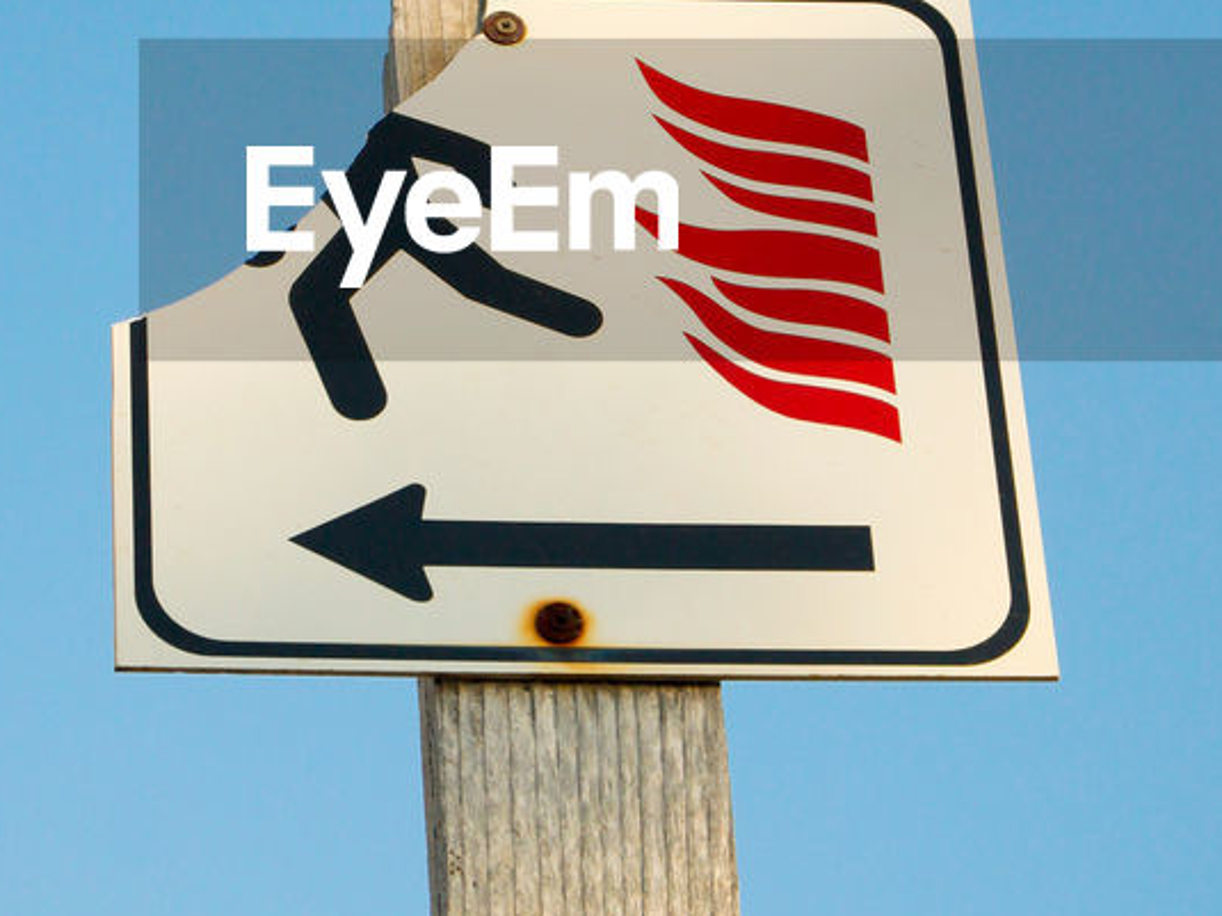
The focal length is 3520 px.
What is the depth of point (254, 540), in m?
1.085
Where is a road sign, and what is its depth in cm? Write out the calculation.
Position in the image: (606, 362)
Opposite edges: (115, 501), (994, 247)
Size in the image = sqrt((994 - 115)^2 + (501 - 247)^2) = 915 px
Physical size ≈ 29.0 cm
Depth = focal length * physical size / size in the image = 3520 * 29.0 / 915 = 111.6 cm
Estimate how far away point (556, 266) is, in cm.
113.7
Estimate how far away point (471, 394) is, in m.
1.111
